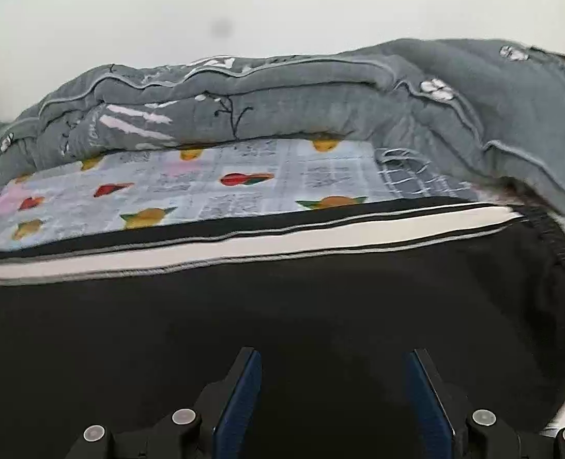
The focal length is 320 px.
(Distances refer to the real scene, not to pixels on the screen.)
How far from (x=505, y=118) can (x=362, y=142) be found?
255 millimetres

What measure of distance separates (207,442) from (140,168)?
0.575 m

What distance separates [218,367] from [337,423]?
8.0 centimetres

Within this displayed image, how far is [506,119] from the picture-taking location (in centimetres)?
40.3

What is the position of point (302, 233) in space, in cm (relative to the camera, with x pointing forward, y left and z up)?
(28.9, -1.8, -0.4)

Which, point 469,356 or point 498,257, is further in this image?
point 498,257

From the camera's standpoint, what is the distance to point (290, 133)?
56.1cm

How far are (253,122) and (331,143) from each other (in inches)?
5.62

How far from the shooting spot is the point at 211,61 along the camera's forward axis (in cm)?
62.5

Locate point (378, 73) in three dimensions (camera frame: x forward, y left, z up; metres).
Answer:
(0.486, -0.153, 0.274)

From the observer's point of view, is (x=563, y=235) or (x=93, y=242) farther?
(x=93, y=242)

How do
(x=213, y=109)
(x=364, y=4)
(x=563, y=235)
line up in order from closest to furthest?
(x=563, y=235) → (x=213, y=109) → (x=364, y=4)

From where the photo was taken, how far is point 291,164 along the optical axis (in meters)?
0.523

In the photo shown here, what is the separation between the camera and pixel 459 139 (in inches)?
18.36

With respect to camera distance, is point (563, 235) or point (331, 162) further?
point (331, 162)

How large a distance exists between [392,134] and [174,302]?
0.446 meters

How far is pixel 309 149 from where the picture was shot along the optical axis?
54.2 cm

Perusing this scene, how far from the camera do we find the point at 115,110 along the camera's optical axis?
555 millimetres

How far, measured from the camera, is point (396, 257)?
9.74 inches

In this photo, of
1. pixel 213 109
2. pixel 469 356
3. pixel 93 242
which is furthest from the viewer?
pixel 213 109

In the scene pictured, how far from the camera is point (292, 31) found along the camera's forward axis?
2.395 feet

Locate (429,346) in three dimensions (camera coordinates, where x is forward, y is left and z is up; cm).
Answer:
(17.7, -9.3, -7.3)

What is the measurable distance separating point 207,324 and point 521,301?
0.752 feet
